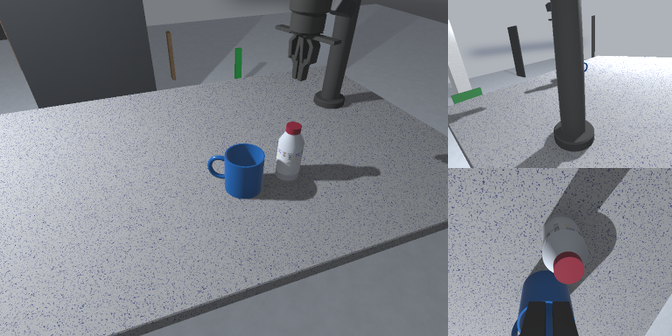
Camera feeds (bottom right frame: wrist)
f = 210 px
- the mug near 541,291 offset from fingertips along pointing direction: 5.8 inches
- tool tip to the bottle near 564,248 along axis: 4.1 inches
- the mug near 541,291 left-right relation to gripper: Left
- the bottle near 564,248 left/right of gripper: Right
